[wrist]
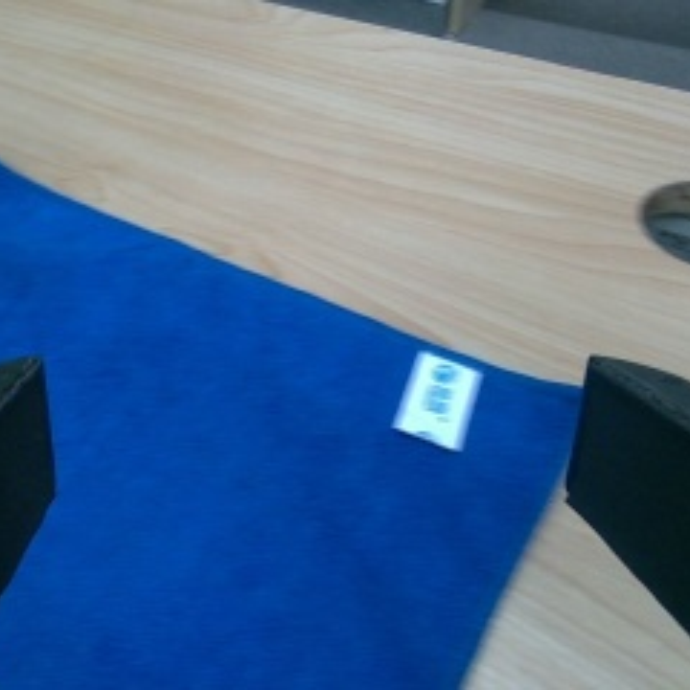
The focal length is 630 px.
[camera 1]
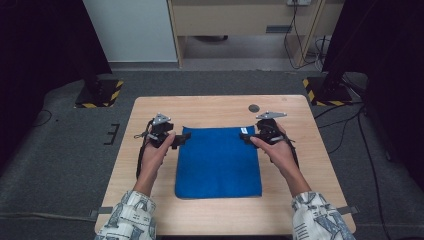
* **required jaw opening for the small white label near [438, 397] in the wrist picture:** 0.8 inches
